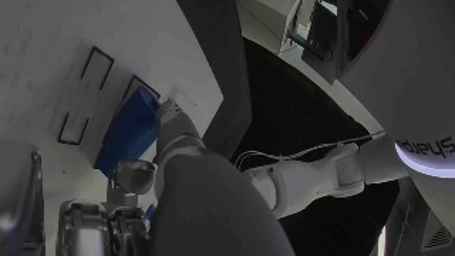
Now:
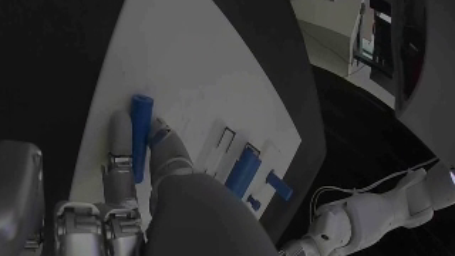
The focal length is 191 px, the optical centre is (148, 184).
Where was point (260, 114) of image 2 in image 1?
[163, 47]
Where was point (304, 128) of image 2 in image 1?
[228, 85]
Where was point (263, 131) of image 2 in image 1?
[169, 72]
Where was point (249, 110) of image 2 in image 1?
[143, 35]
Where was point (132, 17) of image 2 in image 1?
out of view
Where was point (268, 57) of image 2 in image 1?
out of view
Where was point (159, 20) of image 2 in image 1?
out of view
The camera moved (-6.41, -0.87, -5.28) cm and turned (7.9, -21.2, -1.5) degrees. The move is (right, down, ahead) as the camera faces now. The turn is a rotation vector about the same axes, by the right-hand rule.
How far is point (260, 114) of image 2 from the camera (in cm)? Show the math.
Match in image 1: (163, 47)
Lens distortion: too large to triangulate
Depth: about 20.8 cm
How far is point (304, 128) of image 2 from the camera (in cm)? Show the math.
Match in image 1: (228, 85)
Lens distortion: too large to triangulate
Depth: about 31.2 cm
